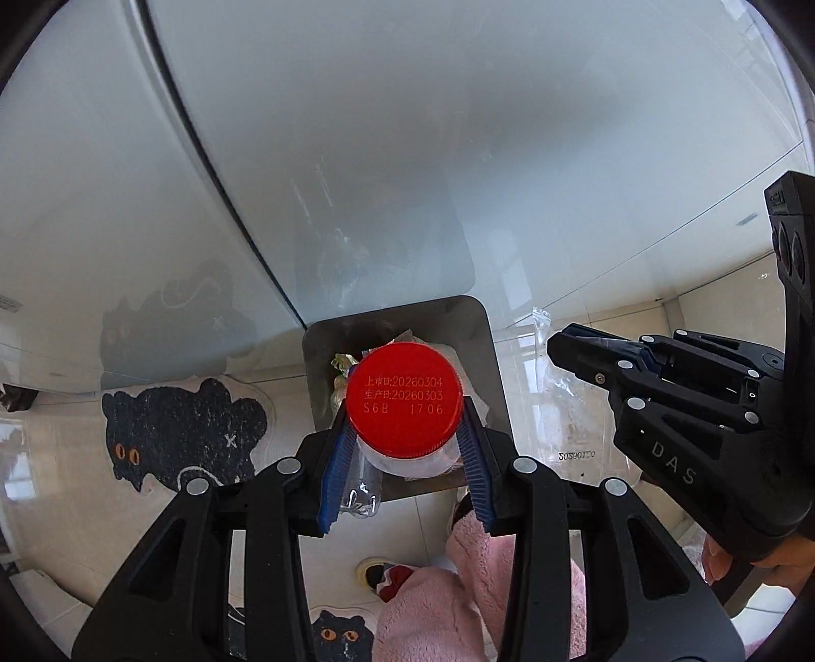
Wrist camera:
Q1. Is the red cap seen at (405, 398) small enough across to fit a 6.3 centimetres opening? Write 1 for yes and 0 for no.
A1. 1

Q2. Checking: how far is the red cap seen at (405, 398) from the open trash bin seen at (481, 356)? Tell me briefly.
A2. Around 25.8 centimetres, point to point.

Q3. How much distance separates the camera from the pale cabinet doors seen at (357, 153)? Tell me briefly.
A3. 10.4 centimetres or so.

